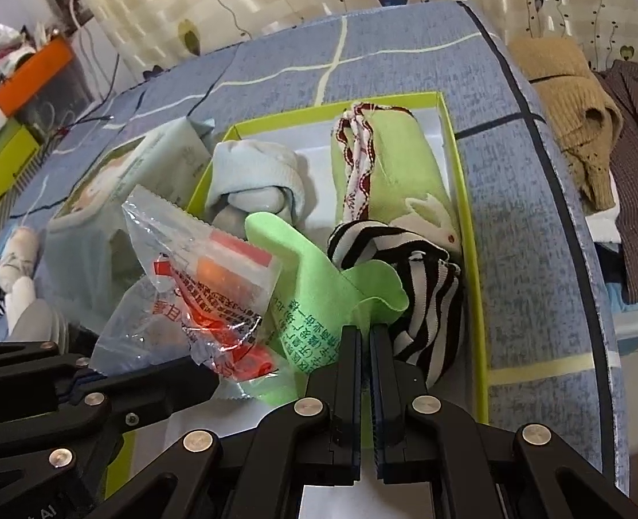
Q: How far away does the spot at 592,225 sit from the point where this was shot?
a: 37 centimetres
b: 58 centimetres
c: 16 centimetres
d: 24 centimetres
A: a
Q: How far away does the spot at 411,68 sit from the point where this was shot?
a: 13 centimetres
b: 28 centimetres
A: b
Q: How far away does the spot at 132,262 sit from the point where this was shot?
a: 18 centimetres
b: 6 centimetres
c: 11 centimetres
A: a
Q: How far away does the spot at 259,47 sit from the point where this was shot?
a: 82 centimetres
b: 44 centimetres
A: b
